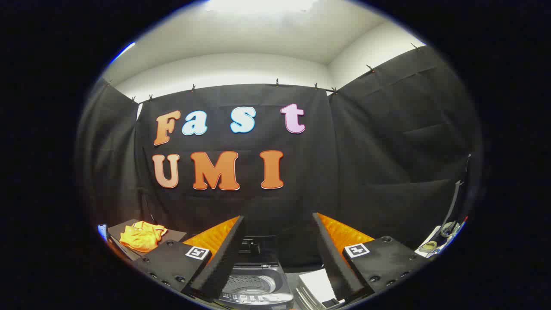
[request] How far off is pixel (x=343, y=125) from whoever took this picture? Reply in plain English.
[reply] Maybe 107.3 cm.
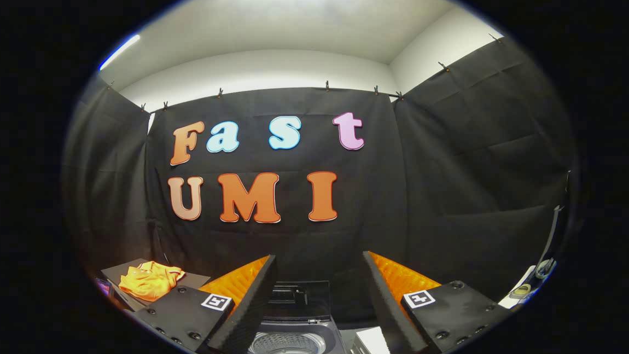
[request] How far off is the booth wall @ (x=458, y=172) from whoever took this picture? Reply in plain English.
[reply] Maybe 71.4 cm.
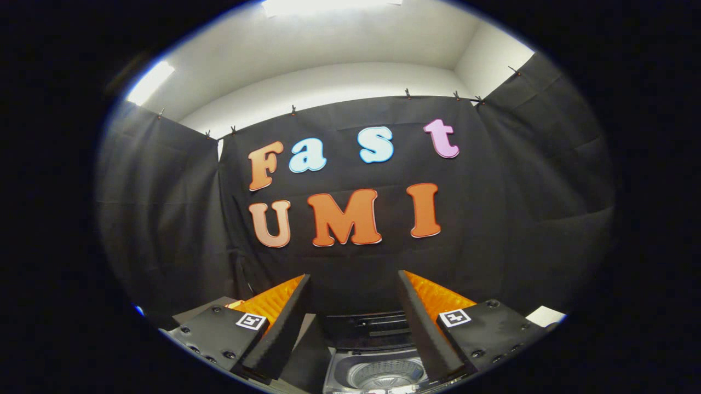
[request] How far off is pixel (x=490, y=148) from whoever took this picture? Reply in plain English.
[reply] Maybe 83.6 cm.
